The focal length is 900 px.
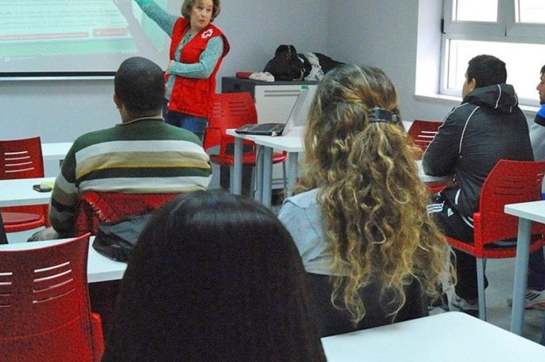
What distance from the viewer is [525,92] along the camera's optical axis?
623 centimetres

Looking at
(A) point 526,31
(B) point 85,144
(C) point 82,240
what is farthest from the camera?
(A) point 526,31

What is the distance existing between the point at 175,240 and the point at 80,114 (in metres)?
6.07

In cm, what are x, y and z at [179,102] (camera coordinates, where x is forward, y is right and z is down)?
(583, -60, -51)

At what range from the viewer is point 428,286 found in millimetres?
2070

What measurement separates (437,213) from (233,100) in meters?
2.49

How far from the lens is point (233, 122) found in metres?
6.26

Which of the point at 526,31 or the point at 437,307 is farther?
the point at 526,31

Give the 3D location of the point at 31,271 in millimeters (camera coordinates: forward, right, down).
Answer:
(2294, -603, 226)

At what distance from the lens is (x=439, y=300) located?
224 cm

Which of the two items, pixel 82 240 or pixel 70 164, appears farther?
pixel 70 164

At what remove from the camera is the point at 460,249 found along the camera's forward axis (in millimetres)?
4062

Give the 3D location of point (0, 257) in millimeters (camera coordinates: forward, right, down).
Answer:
(2237, -662, 187)

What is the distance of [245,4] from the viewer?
7250mm

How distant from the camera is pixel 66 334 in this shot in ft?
7.96

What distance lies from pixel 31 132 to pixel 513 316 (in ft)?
13.4

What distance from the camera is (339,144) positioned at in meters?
2.05

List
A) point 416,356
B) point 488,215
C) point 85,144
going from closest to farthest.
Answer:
point 416,356 < point 85,144 < point 488,215

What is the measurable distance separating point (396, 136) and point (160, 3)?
508 centimetres

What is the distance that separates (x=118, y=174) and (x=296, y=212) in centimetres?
95

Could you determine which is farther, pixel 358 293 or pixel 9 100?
pixel 9 100

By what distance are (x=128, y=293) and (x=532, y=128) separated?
3920 millimetres

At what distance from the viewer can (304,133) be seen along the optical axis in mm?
2171
